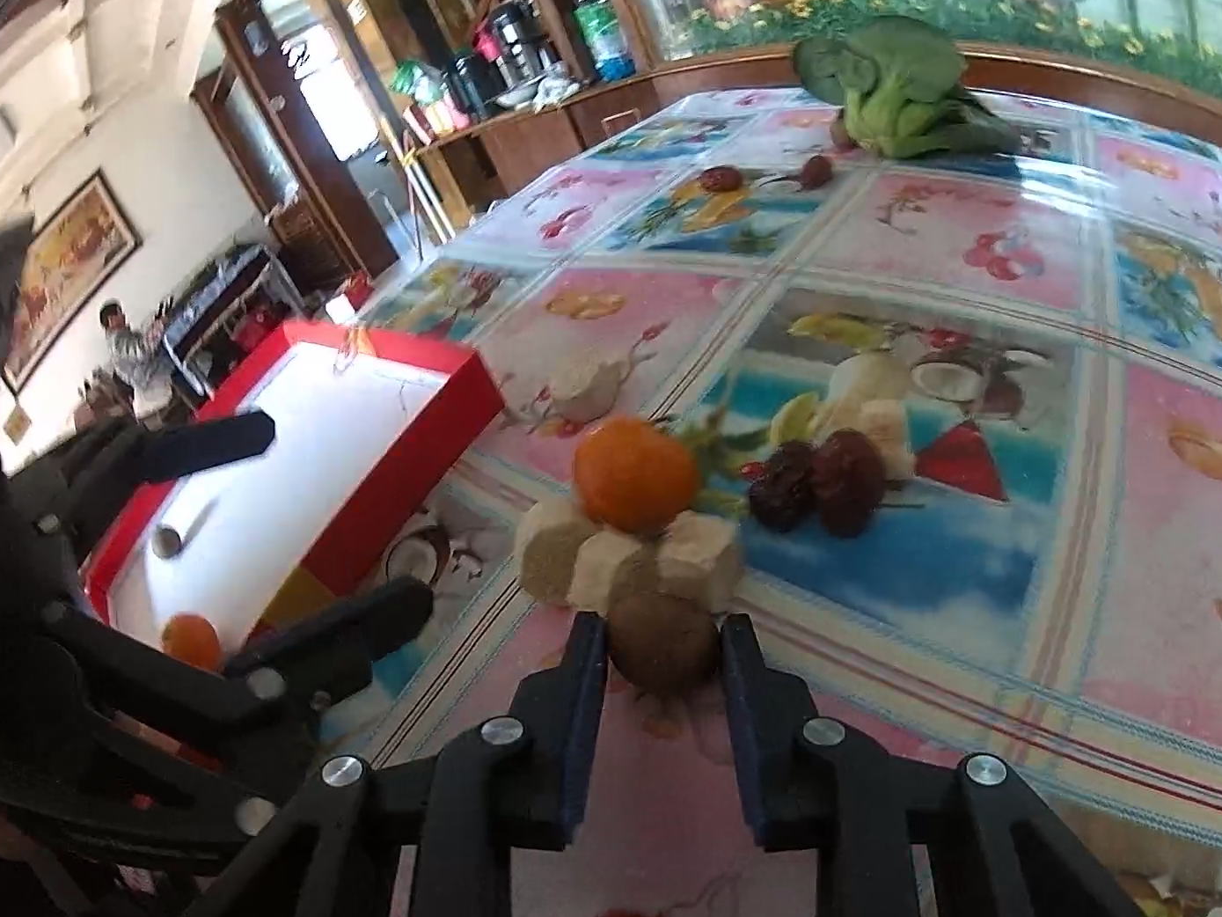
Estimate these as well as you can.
If you convert top-origin pixel y to y-up coordinates using y' = height - y, which has the larger y', the brown kiwi or the orange at (636, 472)?
The orange.

If the image is covered over from the top downward, is the brown kiwi hidden before the orange at (636, 472)?
No.

